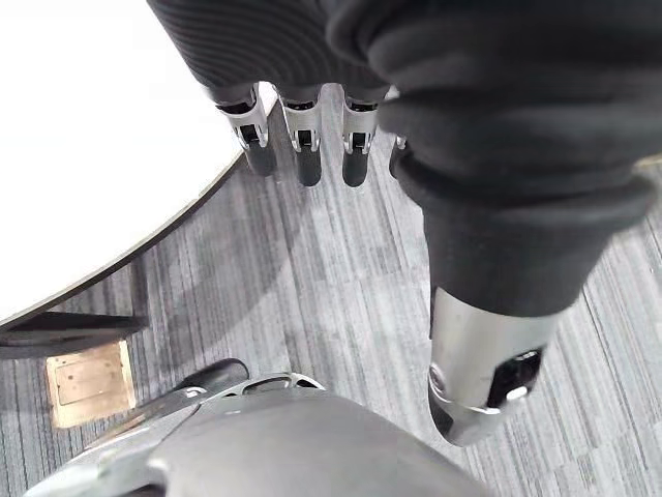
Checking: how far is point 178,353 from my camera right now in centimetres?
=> Approximately 58 cm.
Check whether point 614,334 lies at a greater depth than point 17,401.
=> yes
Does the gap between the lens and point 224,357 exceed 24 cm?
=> yes
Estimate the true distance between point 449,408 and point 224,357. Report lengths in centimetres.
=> 58 cm or so.
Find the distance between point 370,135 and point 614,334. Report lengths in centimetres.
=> Roughly 88 cm in a straight line.
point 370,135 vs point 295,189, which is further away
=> Looks like point 295,189.
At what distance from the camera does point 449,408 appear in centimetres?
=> 9 cm or so.
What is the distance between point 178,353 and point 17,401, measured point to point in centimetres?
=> Roughly 25 cm.
